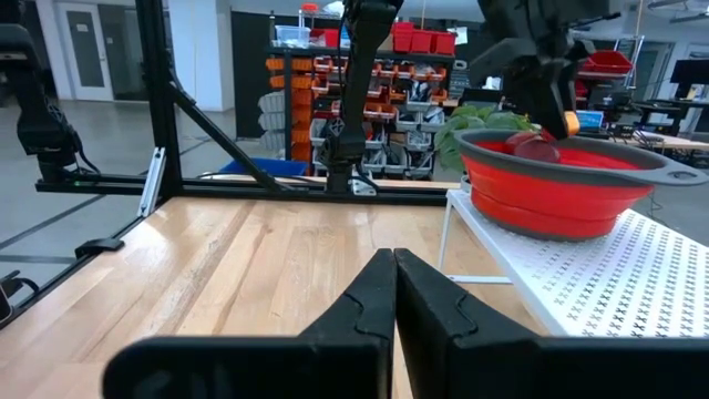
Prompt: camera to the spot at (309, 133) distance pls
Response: 2.711 m

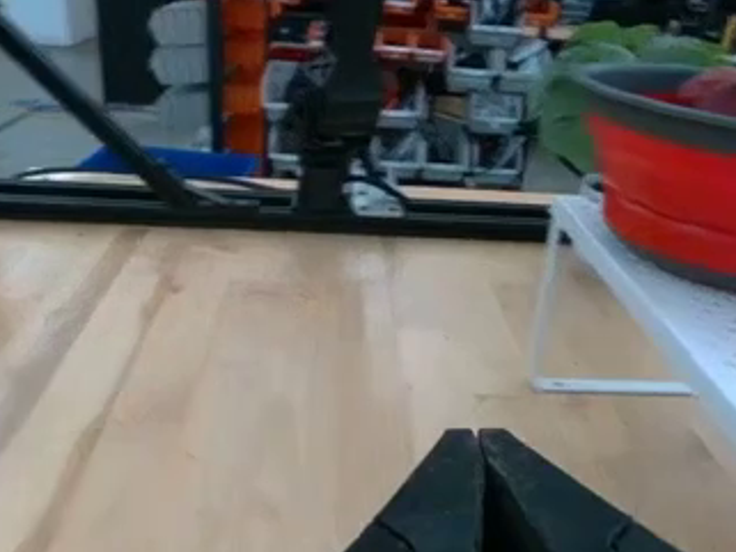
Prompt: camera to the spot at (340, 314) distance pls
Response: 0.605 m

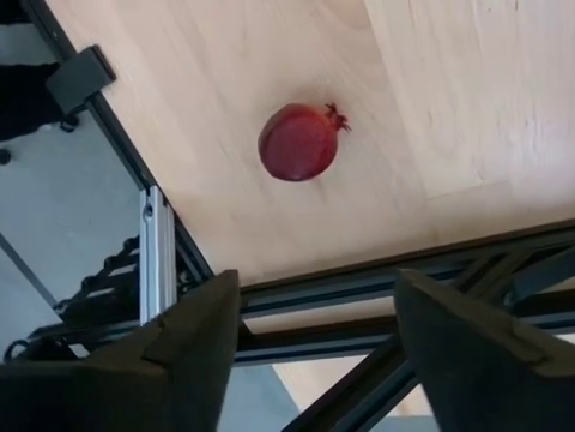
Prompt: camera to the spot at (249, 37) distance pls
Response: 0.226 m

